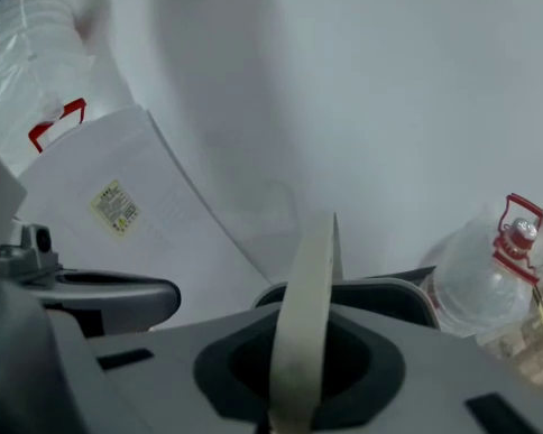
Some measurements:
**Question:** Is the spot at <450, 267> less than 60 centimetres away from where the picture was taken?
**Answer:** yes

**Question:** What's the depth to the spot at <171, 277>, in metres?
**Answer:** That's 0.313 metres.

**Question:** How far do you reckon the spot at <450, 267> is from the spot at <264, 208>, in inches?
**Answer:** Just about 19.4 inches.

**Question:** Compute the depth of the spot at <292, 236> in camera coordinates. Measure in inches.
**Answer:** I'd say 18.0 inches.

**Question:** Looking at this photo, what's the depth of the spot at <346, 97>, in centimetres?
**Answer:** Looks like 21.0 centimetres.

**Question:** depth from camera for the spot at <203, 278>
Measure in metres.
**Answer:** That's 0.389 metres.

